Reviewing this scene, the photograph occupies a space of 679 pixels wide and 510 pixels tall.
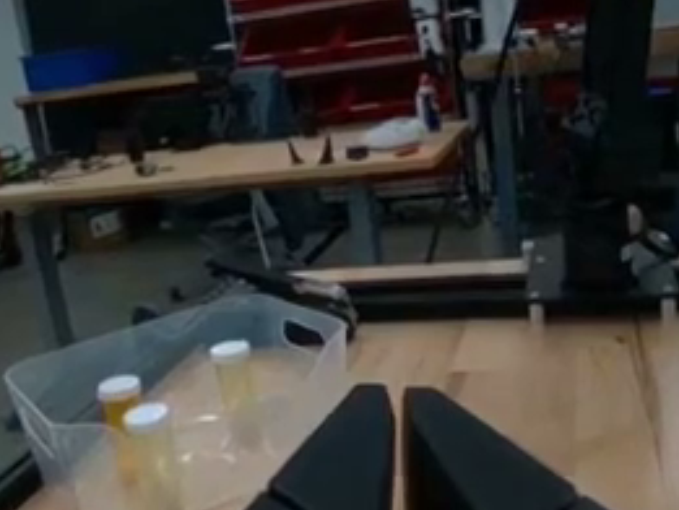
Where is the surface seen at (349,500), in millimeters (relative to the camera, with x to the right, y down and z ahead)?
(1, 21, 73)

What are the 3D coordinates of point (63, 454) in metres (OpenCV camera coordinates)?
(-0.156, 0.113, 0.471)

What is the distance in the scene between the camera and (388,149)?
6.932 feet

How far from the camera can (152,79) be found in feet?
11.504

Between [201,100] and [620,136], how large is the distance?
7.527 feet

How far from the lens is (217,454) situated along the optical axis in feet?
1.647

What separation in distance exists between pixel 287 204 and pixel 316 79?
893 mm

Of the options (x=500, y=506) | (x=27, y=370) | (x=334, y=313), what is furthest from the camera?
(x=334, y=313)

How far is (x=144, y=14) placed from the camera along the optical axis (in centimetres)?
362.4

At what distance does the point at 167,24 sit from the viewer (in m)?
3.622

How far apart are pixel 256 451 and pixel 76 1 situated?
138.57 inches

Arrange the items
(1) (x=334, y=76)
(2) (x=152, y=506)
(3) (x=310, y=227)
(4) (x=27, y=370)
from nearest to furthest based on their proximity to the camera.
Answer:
(2) (x=152, y=506) → (4) (x=27, y=370) → (3) (x=310, y=227) → (1) (x=334, y=76)

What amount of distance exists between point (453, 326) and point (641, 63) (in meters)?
0.267

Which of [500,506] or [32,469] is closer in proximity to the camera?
[500,506]

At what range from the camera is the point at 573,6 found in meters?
3.476

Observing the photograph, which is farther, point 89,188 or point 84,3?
point 84,3

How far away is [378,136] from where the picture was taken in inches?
91.76

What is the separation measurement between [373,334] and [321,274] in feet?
0.460

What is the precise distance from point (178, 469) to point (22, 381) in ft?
0.406

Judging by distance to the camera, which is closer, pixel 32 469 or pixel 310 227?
pixel 32 469

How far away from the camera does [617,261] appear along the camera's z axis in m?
0.717

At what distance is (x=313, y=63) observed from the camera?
3.531 metres

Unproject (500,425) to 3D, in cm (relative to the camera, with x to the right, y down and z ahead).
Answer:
(10.7, 11.4, 55.8)
